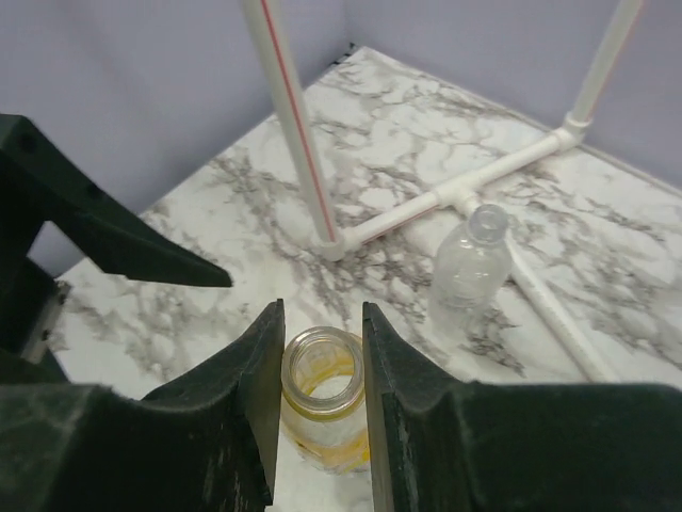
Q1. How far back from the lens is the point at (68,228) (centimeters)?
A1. 19

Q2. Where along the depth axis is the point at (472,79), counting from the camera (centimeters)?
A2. 67

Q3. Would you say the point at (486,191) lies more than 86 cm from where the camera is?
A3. no

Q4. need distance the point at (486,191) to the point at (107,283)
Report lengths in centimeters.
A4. 55

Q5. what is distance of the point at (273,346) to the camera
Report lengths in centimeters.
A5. 11

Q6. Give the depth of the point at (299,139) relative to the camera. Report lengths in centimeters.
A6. 36

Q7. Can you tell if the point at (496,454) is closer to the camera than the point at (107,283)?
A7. yes

